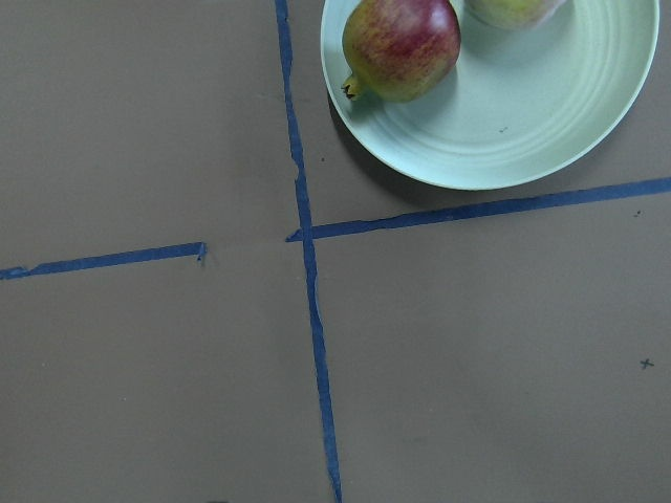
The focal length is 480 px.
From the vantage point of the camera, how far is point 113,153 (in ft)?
1.421

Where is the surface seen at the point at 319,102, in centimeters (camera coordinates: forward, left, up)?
(39.5, 1.4, 12.1)

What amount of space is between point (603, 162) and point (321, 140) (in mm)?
213

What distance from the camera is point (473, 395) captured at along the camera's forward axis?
0.374 m

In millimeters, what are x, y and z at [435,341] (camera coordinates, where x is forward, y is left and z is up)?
(379, -77, -71)

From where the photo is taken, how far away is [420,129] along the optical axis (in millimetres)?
372

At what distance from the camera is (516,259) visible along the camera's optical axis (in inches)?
14.45

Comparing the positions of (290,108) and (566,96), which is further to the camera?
(290,108)

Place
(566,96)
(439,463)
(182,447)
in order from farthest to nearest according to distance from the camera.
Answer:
(182,447) > (439,463) > (566,96)

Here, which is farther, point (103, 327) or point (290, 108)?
point (103, 327)

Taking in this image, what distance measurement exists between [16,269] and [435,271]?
0.387 meters

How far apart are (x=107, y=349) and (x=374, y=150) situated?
0.974 feet

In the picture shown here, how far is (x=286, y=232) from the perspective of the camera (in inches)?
15.83

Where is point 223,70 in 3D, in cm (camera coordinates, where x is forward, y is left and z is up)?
(41.1, 9.6, 15.2)

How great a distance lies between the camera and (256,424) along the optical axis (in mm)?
410

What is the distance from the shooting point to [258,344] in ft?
1.340

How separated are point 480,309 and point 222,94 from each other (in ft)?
0.905

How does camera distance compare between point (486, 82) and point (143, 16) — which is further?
point (143, 16)

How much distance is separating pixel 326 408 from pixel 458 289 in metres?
0.144

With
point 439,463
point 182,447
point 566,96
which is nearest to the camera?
point 566,96

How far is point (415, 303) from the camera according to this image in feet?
1.254

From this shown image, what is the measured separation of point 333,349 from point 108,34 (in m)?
0.343

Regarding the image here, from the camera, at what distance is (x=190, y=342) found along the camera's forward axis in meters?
0.421
